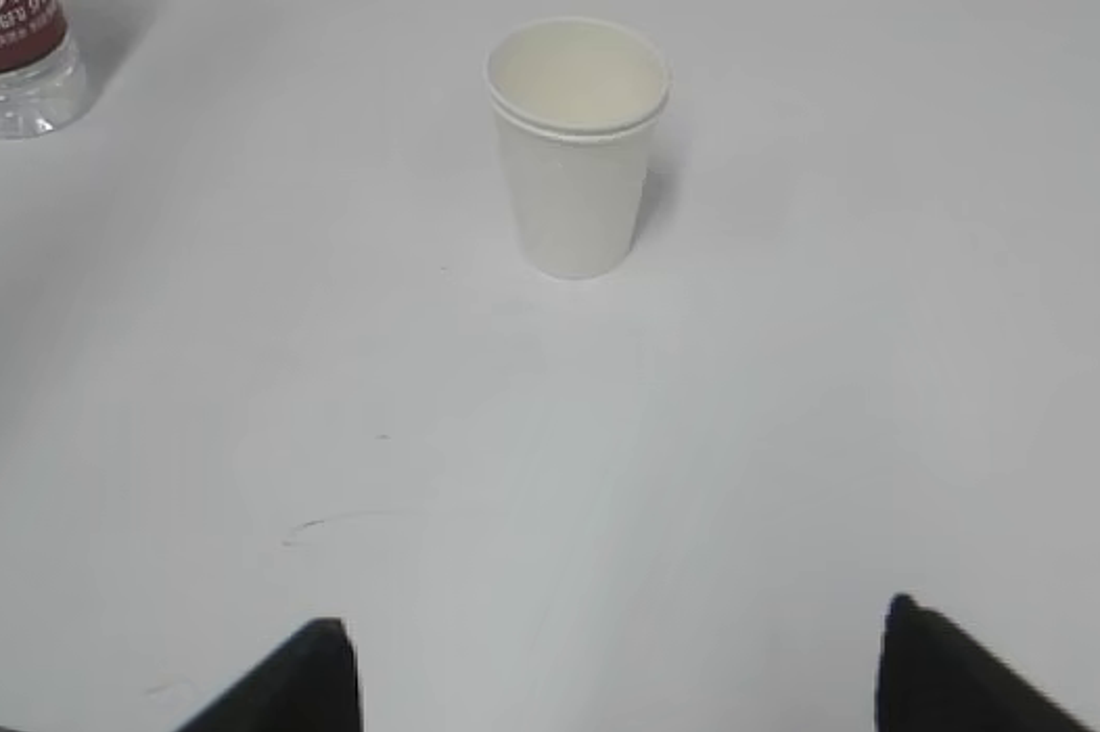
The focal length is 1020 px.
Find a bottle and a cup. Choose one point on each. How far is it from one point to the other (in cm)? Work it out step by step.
Bottle: pixel (24, 84), depth ≈ 46.8 cm
Cup: pixel (580, 84), depth ≈ 44.4 cm
Difference across the image ≈ 25.3 cm
Depth difference = 46.8 - 44.4 = 2.4 cm
Total distance = √(difference across the image² + depth difference²) = √(25.3² + 2.4²) = 25.4 cm
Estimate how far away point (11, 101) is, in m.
0.47
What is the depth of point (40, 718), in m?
0.34
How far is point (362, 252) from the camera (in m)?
0.47
